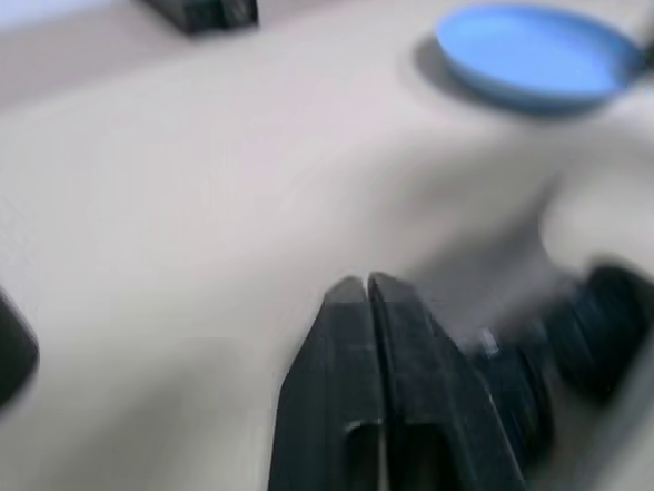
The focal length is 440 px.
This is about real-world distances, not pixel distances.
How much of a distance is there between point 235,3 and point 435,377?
50.0 cm

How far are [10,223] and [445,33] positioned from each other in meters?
0.414

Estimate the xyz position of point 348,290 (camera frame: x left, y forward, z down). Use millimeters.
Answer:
(-4, 84, 9)

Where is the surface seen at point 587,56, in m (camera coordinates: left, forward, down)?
(-0.253, 0.421, -0.184)

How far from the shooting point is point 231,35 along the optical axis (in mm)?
470

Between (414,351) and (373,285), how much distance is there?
2.1 cm

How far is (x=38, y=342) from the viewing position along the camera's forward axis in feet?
0.714

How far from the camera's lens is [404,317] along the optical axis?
0.244ft

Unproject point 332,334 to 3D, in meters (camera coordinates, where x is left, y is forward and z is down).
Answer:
(-0.001, 0.071, 0.014)

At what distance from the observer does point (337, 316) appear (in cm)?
7.5

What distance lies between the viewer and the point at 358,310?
0.077 metres

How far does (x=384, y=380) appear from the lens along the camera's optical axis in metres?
0.064

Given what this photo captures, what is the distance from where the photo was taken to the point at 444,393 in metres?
0.061

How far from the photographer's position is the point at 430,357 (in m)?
0.066

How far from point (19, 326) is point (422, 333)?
206 millimetres

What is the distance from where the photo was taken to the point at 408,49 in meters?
0.437
